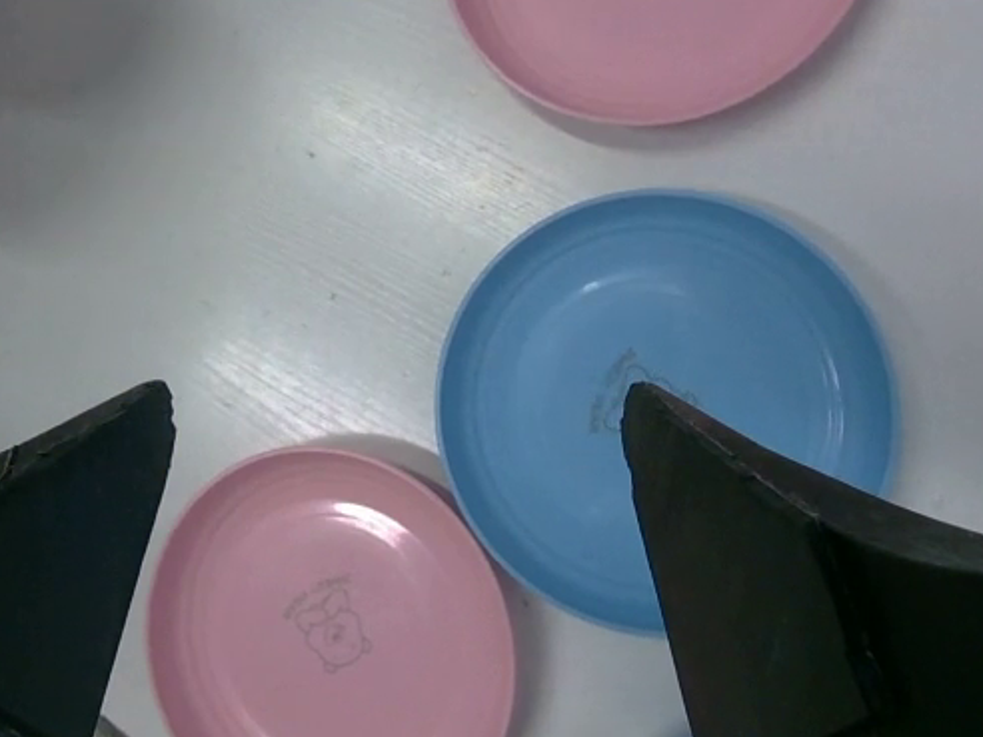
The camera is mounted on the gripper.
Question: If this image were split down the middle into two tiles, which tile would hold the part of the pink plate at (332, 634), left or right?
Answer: left

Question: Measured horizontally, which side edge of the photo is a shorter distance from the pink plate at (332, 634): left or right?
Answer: left

